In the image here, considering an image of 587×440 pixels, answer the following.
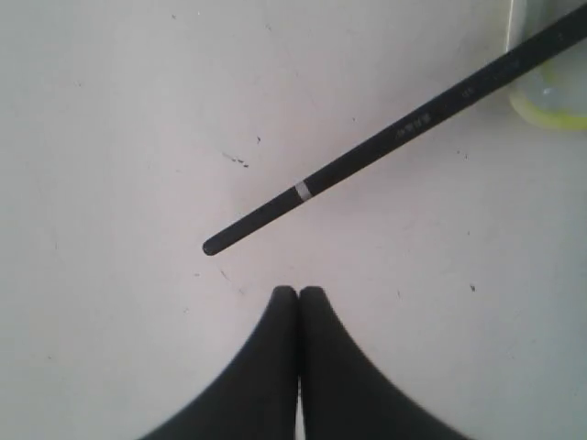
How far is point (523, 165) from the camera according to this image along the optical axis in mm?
229

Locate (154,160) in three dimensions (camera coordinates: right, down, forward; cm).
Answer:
(-7.1, -2.0, 23.4)

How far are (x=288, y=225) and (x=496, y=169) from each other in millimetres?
110

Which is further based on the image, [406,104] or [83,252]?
[83,252]

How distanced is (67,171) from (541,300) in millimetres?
269

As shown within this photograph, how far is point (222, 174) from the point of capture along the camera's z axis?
235 mm

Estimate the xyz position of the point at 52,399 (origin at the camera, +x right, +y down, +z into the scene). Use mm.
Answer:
(-158, 131, 300)

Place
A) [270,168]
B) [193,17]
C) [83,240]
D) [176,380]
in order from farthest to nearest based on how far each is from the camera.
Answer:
[176,380]
[83,240]
[270,168]
[193,17]

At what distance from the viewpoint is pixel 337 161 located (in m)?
0.209

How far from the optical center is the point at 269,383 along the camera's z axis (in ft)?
0.245

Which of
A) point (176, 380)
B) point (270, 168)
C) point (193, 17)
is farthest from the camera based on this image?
point (176, 380)

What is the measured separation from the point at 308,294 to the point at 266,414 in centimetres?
4.8

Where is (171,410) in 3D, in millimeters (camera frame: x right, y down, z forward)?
(-79, 138, 297)

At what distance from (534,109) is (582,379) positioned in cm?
17.7

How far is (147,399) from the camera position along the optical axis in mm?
296

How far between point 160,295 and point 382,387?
0.706 feet

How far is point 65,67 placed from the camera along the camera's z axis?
0.714ft

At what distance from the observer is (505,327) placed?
0.266m

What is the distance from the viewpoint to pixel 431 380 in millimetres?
280

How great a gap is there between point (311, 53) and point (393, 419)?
177 millimetres

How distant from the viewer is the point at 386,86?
0.215 metres

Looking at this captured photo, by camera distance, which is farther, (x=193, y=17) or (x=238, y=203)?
(x=238, y=203)
